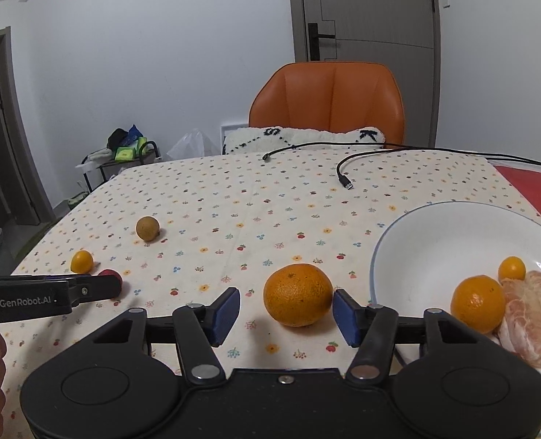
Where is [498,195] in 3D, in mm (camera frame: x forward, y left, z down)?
(278, -314, -37)

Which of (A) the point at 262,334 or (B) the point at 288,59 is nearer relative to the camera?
(A) the point at 262,334

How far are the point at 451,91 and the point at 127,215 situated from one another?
162.6cm

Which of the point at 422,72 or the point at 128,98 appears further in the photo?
the point at 128,98

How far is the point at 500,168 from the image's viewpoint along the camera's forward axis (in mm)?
341

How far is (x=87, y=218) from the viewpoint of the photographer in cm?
34.5

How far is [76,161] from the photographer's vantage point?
1934mm

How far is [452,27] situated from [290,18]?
36.44 inches

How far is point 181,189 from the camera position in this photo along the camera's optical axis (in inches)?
15.00

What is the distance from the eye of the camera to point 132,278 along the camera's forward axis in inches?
8.91

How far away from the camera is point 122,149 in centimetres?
160.2

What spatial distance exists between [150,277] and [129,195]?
221 mm

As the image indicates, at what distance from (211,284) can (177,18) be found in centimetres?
178.6

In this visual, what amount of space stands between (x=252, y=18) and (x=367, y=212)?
5.097 feet

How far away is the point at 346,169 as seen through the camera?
1.230 ft

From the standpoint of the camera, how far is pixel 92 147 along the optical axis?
1843mm

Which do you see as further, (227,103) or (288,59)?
(227,103)

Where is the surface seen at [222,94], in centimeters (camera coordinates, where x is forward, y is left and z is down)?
(155.3, 30.6, -77.7)

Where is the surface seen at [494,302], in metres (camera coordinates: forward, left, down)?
(0.114, -0.131, 0.048)

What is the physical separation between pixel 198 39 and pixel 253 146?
116.1 centimetres

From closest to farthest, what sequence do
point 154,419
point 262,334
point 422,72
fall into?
1. point 154,419
2. point 262,334
3. point 422,72

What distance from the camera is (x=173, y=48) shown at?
1.405m

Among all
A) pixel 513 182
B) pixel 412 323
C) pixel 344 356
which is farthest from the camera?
pixel 513 182
